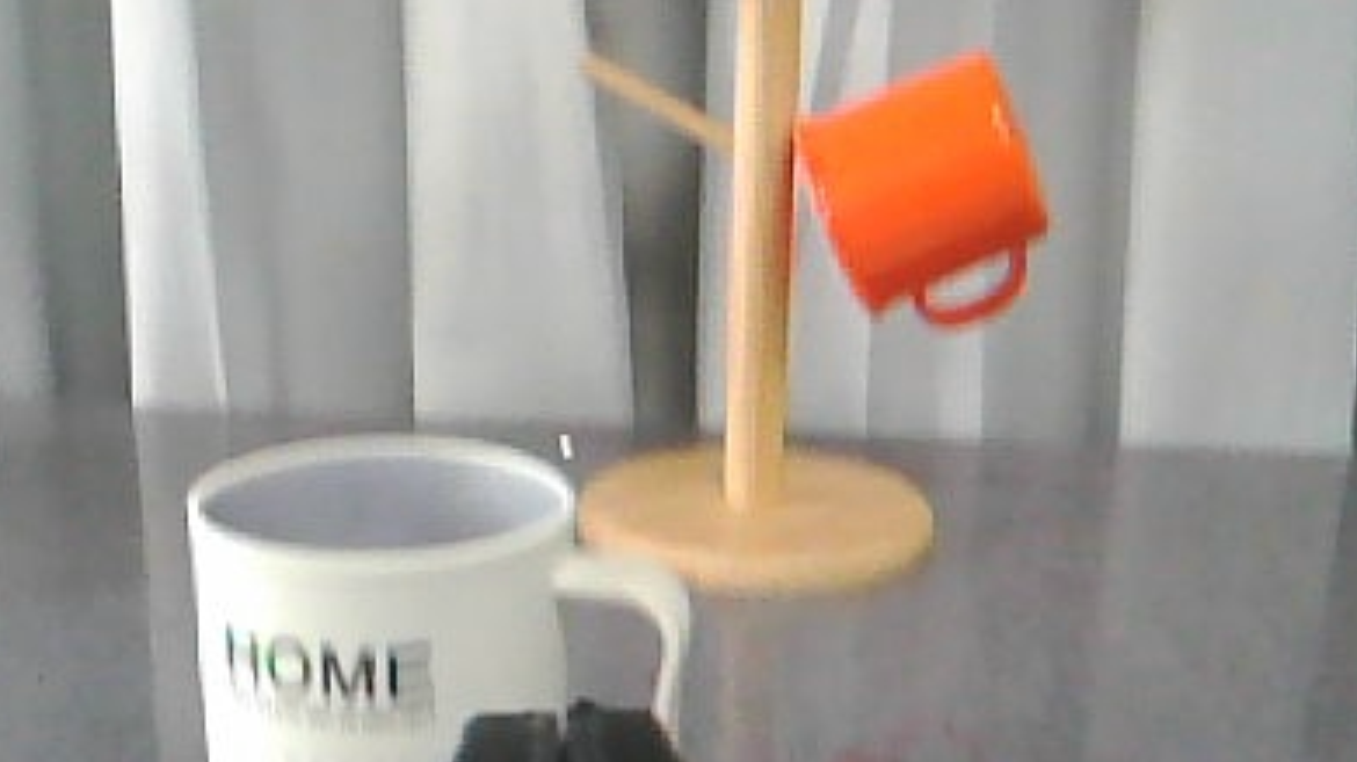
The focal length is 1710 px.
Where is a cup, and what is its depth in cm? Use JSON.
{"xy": [920, 168], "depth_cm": 57.0}
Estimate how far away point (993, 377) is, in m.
0.76
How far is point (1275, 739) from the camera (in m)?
0.47
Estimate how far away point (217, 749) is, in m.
0.35
